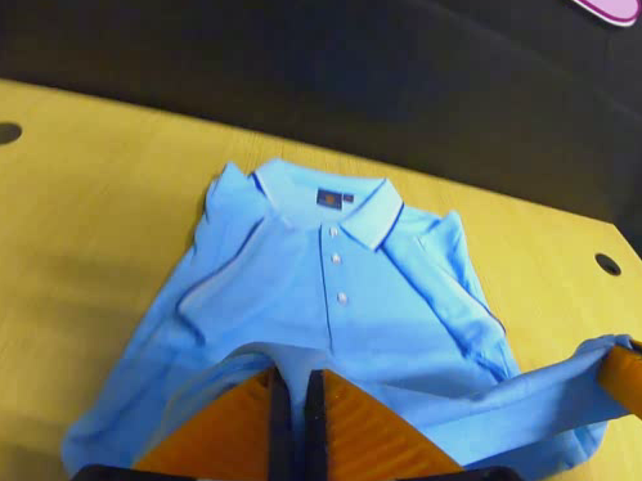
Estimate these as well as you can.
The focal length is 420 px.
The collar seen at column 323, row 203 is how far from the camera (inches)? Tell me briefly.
That's 16.6 inches.
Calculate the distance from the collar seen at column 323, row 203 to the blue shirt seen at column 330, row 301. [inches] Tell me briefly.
My estimate is 5.3 inches.
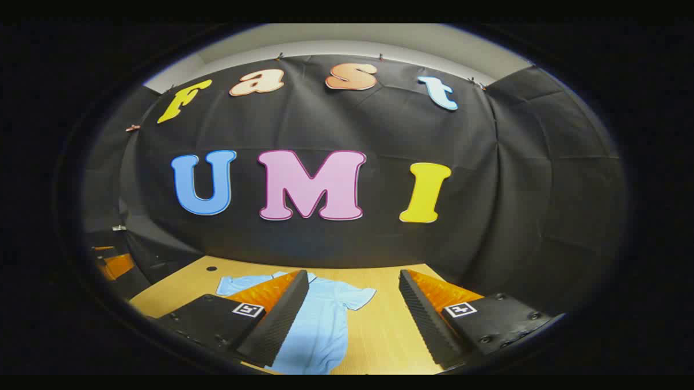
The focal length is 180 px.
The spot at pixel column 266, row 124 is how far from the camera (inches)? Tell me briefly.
That's 20.1 inches.
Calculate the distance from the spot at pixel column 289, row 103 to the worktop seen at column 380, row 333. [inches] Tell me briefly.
My estimate is 34.4 inches.
